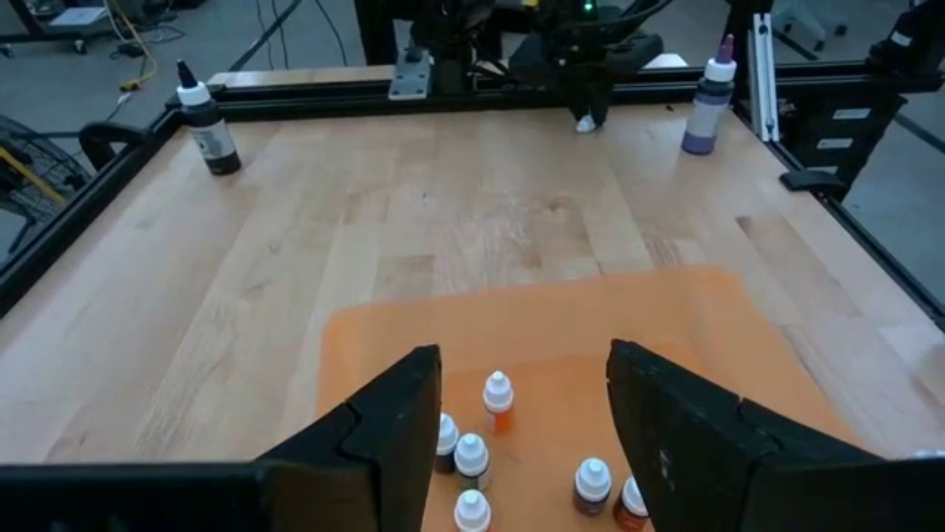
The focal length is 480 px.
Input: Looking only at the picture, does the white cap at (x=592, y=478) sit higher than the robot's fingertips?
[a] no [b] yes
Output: [a] no
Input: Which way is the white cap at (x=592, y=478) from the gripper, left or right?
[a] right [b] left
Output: [a] right
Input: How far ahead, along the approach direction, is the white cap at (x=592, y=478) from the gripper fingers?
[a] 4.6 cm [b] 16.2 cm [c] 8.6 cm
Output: [c] 8.6 cm
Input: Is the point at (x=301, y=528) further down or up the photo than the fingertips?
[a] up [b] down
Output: [b] down
